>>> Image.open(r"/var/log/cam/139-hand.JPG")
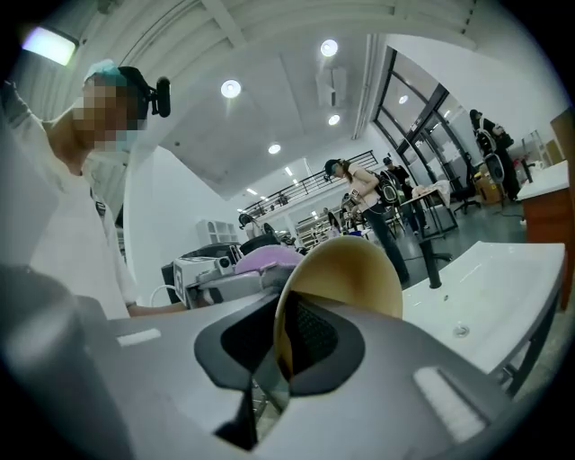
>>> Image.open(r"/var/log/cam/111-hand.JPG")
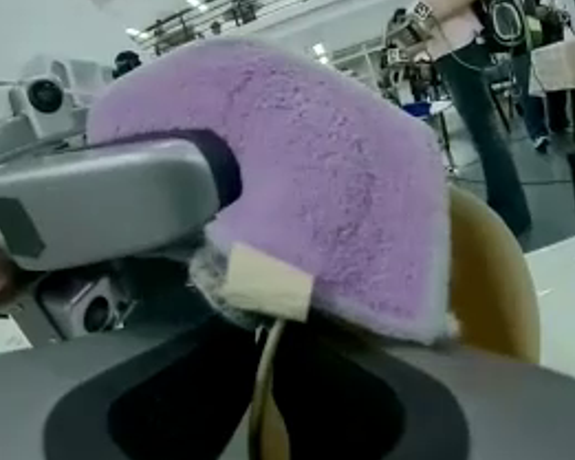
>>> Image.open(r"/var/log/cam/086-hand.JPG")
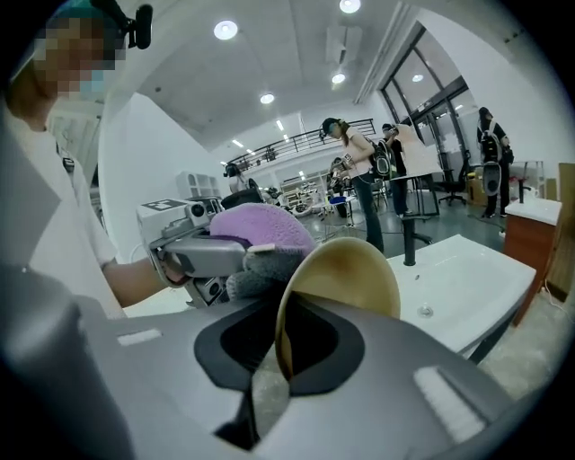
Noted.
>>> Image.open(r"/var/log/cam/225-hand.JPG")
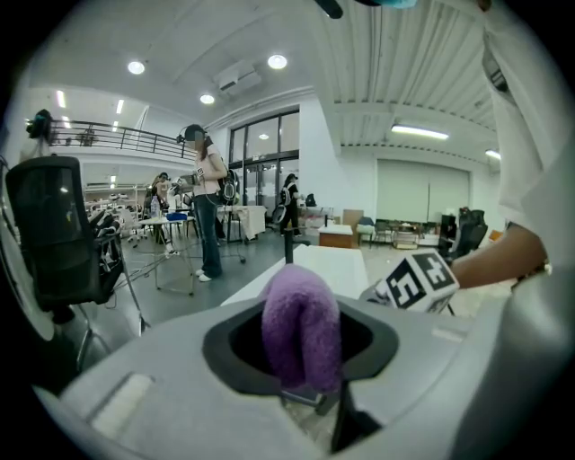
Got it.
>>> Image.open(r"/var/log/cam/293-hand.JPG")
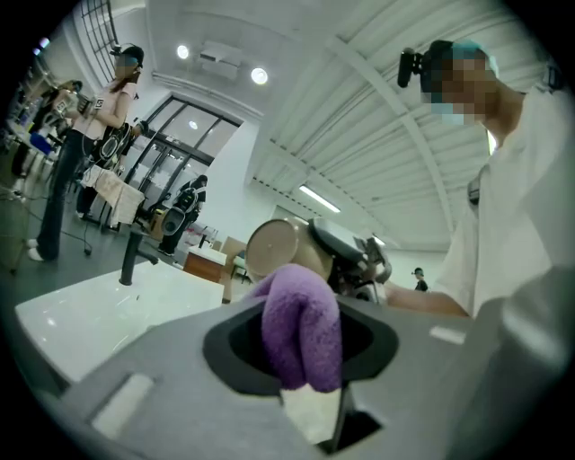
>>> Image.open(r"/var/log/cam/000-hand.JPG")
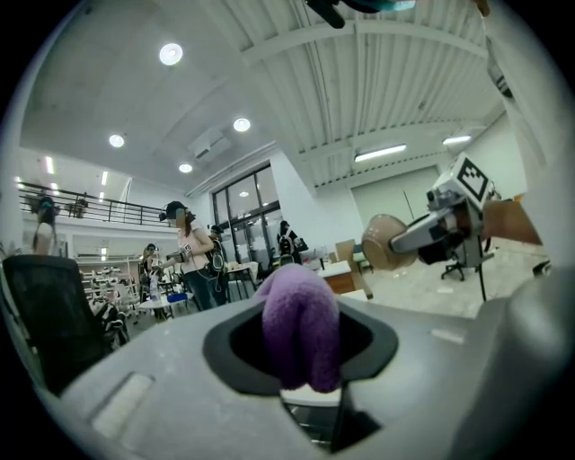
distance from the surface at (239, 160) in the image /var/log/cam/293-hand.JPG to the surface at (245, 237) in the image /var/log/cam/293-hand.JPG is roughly 2.5 m
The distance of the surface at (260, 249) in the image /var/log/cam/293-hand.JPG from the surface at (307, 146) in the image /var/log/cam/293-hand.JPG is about 2.6 m.
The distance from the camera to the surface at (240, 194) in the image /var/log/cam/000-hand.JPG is 5.5 m.
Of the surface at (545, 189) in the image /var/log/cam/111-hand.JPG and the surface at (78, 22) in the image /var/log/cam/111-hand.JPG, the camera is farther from the surface at (78, 22) in the image /var/log/cam/111-hand.JPG.
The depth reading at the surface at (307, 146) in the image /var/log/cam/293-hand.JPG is 2.2 m.
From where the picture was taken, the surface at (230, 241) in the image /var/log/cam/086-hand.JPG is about 0.1 m away.
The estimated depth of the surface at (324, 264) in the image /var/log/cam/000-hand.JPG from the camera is 2.1 m.
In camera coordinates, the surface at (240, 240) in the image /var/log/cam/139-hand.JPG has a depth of 3.6 m.
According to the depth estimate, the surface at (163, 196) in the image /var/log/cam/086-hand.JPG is 1.8 m from the camera.
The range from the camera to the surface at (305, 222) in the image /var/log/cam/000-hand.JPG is 4.4 m.
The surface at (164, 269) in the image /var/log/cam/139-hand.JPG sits 1.0 m from the camera.
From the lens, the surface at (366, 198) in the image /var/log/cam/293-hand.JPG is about 3.1 m away.
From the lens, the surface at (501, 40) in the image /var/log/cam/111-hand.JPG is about 1.0 m away.
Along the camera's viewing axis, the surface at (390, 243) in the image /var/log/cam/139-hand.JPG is 1.2 m out.
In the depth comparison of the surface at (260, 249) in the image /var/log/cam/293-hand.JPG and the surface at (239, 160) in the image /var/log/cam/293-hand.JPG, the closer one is the surface at (260, 249) in the image /var/log/cam/293-hand.JPG.
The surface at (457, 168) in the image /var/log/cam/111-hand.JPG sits 2.6 m from the camera.
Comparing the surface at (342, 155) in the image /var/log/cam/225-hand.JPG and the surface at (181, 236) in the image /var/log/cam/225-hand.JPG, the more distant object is the surface at (342, 155) in the image /var/log/cam/225-hand.JPG.
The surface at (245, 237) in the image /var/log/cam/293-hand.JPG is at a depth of 4.0 m.
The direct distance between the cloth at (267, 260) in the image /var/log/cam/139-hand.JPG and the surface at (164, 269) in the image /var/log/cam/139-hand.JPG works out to 1.5 m.
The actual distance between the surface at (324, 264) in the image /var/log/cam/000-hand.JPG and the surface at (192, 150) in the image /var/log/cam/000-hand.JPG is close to 5.7 m.
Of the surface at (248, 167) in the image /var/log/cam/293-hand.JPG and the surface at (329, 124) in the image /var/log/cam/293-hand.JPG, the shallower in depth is the surface at (329, 124) in the image /var/log/cam/293-hand.JPG.
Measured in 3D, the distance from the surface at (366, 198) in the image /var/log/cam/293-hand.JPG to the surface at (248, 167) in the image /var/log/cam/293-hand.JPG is 3.0 m.
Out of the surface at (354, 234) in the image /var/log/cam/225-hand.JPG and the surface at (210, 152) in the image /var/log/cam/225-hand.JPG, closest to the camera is the surface at (210, 152) in the image /var/log/cam/225-hand.JPG.
